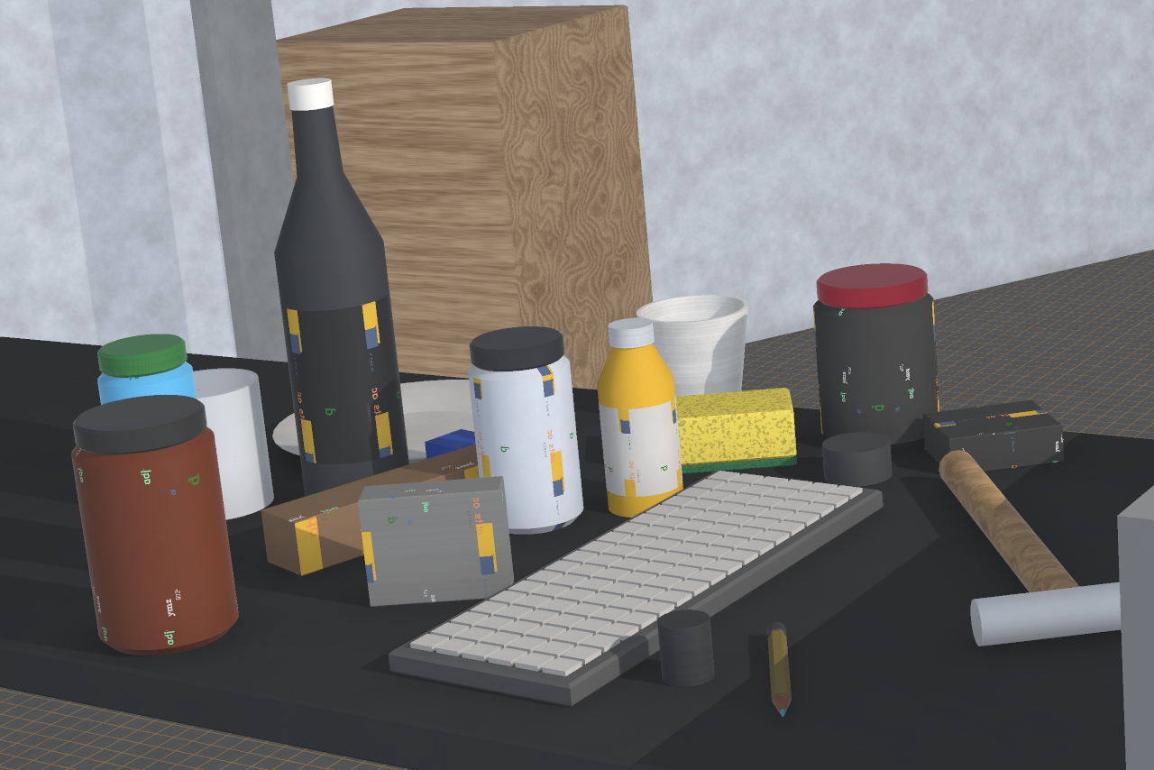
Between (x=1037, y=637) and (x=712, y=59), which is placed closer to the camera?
(x=1037, y=637)

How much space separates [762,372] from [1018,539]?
3541 millimetres

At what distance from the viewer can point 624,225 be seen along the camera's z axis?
14.289 feet

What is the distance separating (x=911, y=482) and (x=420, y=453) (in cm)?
38.1

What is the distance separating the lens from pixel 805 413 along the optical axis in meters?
1.869

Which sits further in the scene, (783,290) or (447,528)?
(783,290)

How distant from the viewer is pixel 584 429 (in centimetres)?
188.1

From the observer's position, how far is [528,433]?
163.0 cm

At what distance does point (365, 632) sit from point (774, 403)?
0.393 meters

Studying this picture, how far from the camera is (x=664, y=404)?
5.425 feet

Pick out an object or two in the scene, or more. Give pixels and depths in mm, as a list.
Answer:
- jar (875, 352): 1736 mm
- cup (700, 341): 1835 mm

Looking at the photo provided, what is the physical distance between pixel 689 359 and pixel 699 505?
236mm

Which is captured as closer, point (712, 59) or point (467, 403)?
point (467, 403)

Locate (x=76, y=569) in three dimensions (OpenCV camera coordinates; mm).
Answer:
(-339, 125, 1671)

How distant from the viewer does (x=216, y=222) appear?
4649mm

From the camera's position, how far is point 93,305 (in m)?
4.568

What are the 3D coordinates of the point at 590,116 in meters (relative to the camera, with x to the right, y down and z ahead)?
(0.024, -0.461, 4.242)

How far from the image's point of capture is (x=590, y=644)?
55.34 inches
